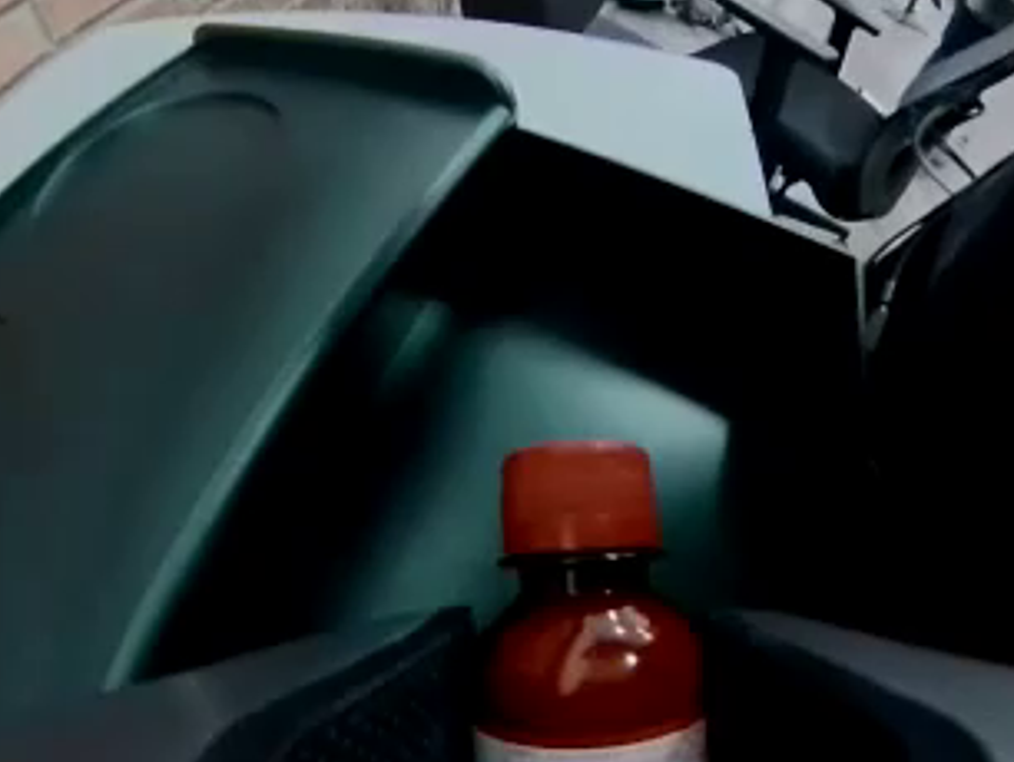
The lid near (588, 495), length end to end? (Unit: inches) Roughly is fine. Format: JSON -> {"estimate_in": 1}
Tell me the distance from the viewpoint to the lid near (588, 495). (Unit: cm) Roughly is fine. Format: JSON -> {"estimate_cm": 8}
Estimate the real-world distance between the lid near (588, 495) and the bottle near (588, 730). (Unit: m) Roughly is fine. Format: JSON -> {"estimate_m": 0.04}
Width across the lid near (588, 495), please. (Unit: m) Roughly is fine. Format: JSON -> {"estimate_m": 0.02}
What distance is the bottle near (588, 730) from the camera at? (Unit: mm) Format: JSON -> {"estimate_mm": 69}
